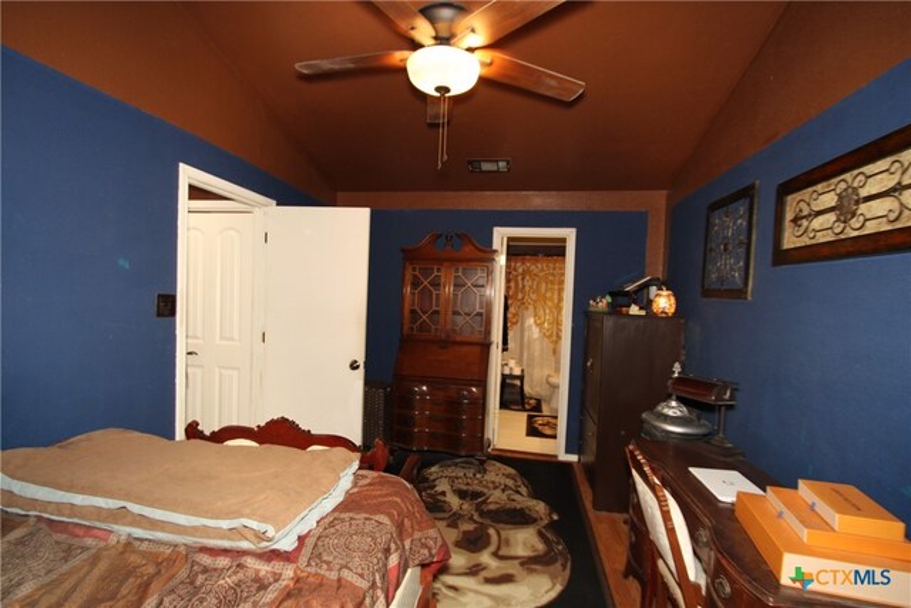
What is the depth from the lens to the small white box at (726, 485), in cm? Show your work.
Edge pixels: (688, 469), (763, 494)
Physical span parallel to the image plane ≈ 28.6 cm
Span in pixels = √((763 − 688)² + (494 − 469)²) = 79 px
Focal length ≈ 400 px
Depth = focal length × physical span ÷ span in pixels = 400 × 28.6 ÷ 79 = 144.8 cm
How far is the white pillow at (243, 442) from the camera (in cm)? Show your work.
Edge pixels: (224, 442), (258, 443)
Physical span parallel to the image plane ≈ 13.8 cm
Span in pixels = √((258 − 224)² + (443 − 442)²) = 34 px
Depth = focal length × physical span ÷ span in pixels = 400 × 13.8 ÷ 34 = 162.4 cm
